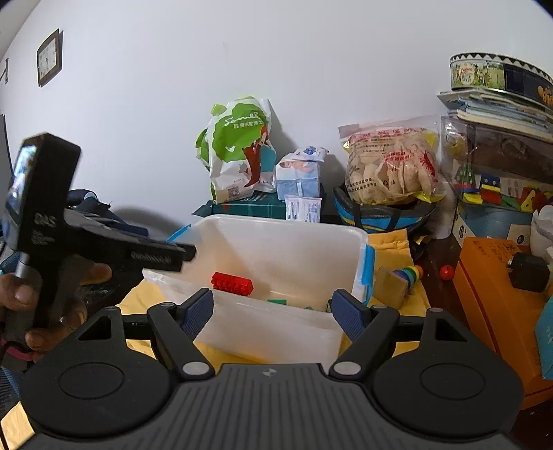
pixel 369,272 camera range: 10.3 in
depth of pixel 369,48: 20.7 in
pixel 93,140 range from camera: 36.4 in
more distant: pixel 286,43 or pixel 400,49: Pixel 286,43
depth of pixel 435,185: 18.2 in
